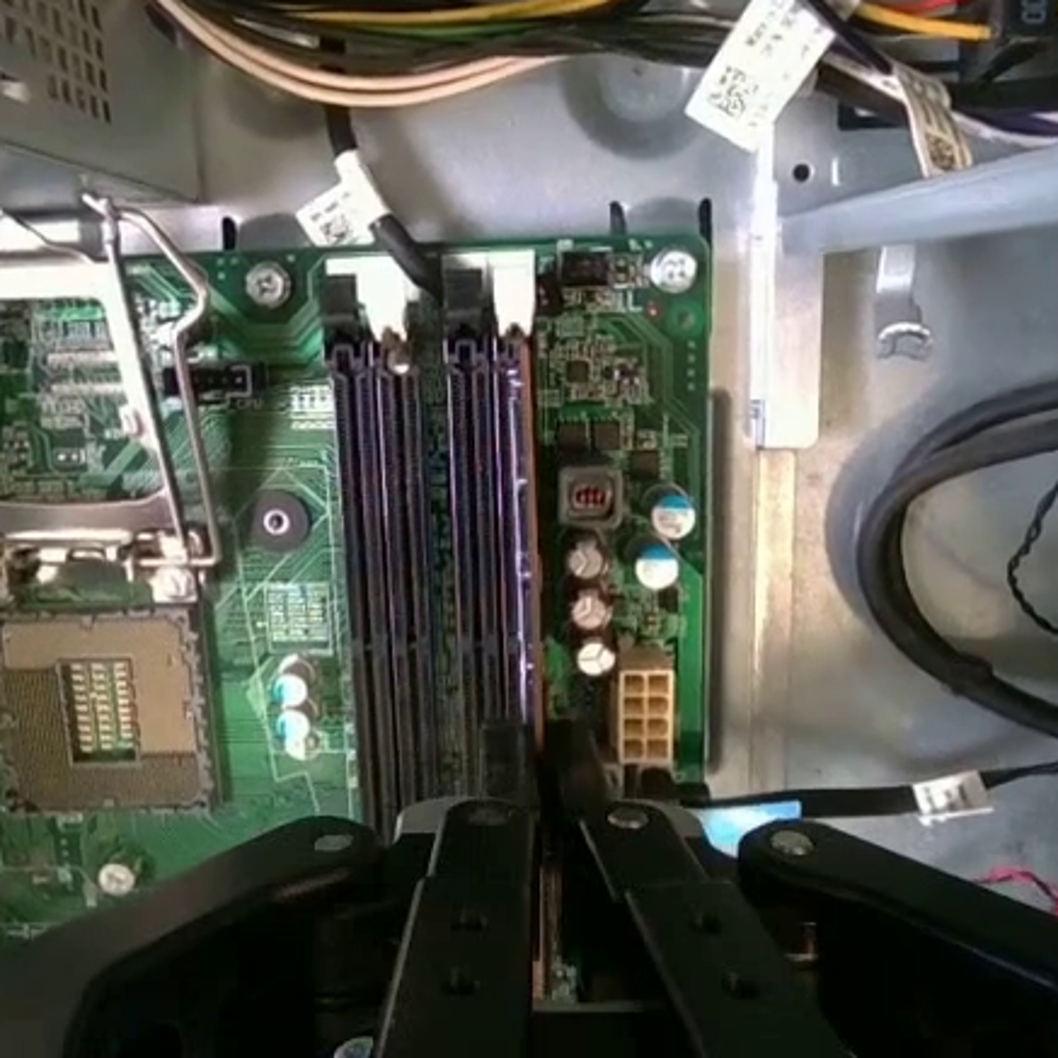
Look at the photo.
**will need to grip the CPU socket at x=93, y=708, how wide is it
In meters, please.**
0.040

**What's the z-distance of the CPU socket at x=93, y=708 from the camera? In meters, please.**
0.187

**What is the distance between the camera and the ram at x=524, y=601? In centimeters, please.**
17.1

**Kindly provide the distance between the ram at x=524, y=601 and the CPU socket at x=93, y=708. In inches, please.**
3.5

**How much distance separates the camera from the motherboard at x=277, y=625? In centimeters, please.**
18.3

